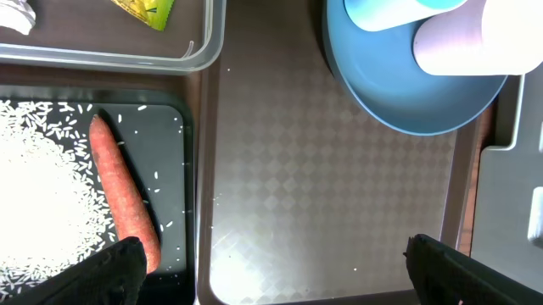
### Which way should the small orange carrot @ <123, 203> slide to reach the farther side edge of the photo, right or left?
Right.

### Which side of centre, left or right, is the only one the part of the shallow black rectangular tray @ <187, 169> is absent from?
Right.

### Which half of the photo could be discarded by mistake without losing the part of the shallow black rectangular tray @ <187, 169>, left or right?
Right.

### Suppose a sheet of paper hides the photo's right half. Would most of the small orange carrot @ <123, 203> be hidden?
No.

